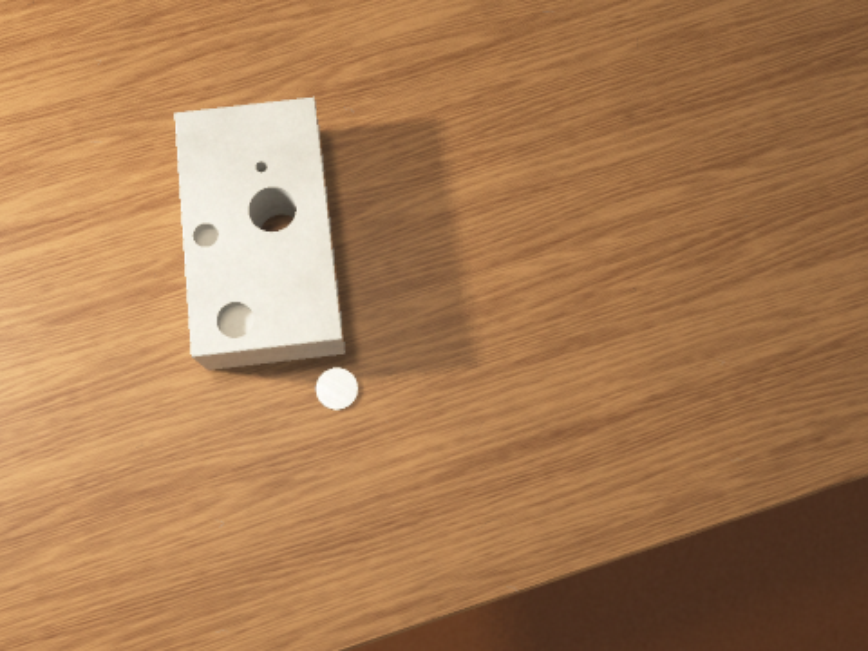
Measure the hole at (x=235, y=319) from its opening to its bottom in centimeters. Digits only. 0.8
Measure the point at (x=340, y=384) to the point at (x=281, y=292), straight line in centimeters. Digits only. 6.5
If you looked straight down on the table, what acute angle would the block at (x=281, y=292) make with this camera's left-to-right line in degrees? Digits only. 82
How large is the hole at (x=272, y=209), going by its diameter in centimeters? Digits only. 2.6
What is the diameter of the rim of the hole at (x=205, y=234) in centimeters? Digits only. 1.4
